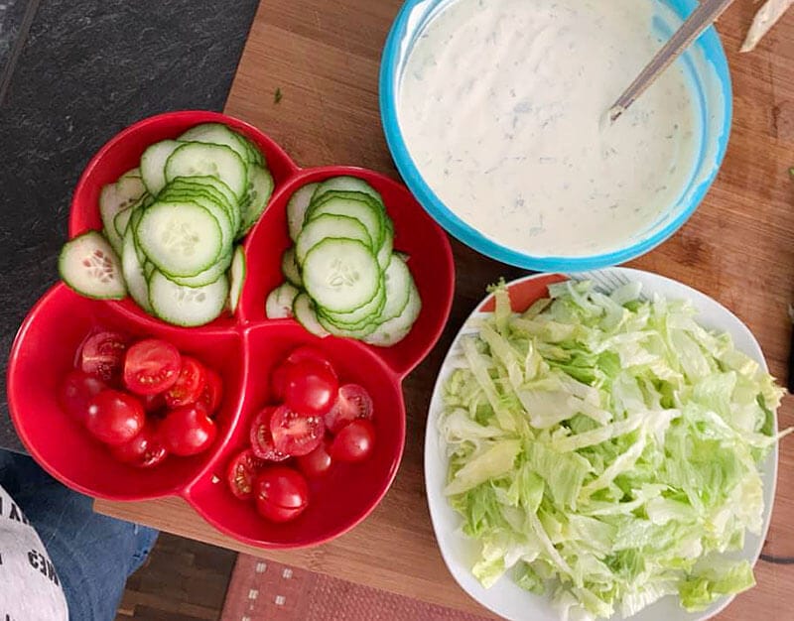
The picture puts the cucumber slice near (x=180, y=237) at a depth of 595 millimeters.
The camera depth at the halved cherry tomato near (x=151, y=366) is 644 millimeters.
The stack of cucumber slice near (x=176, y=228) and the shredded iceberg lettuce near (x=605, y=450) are 233 millimeters apart.
